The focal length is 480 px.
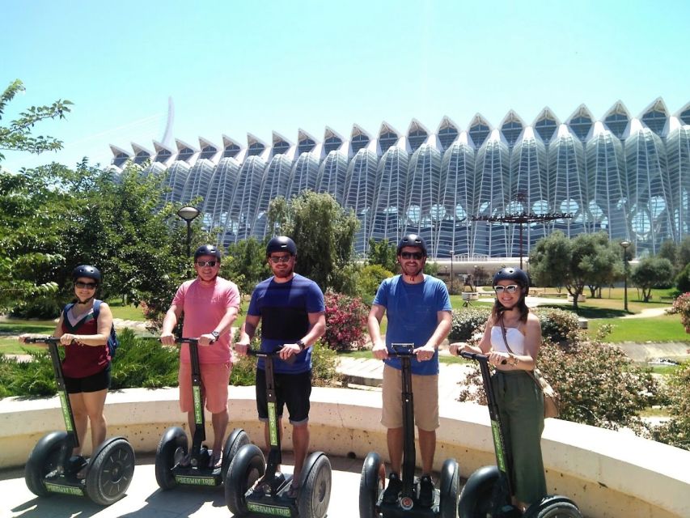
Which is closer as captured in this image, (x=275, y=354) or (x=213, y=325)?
(x=275, y=354)

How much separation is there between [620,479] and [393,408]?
1.50m

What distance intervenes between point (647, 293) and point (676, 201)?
43.1 meters

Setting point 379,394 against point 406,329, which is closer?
point 406,329

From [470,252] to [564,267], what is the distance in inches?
1671

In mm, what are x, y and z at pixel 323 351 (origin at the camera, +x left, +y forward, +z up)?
(385, 8695, -1693)

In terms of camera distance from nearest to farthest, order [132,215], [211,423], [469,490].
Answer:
[469,490], [211,423], [132,215]

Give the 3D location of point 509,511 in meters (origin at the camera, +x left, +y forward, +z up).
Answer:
(-0.99, 2.86, -1.52)

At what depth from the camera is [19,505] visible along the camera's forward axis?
3586mm

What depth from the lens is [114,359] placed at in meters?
5.45

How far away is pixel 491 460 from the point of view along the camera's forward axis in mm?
3871

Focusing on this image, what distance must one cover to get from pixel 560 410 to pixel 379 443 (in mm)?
2422

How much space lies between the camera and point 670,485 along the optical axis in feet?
9.04

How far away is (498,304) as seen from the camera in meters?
3.09

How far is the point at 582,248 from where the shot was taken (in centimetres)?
3203

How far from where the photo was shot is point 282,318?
11.4 feet

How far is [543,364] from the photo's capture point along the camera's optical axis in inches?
229

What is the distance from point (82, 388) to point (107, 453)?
0.54 m

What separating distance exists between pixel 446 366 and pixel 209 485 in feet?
31.0

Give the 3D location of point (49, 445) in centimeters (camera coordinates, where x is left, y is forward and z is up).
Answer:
(227, 365, -143)

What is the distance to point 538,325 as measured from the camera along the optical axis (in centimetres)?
291

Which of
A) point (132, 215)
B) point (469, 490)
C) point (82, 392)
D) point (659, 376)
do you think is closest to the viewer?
point (469, 490)
